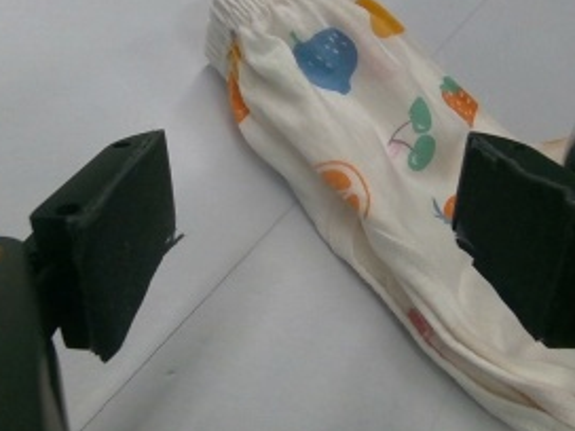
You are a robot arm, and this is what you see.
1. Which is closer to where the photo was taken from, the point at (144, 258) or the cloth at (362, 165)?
point at (144, 258)
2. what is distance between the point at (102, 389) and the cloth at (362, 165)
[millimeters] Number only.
118
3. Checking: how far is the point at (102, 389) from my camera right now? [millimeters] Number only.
139
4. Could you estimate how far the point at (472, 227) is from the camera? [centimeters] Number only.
11
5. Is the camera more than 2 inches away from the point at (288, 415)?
Yes.
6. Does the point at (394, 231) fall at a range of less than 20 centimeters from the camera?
Yes.
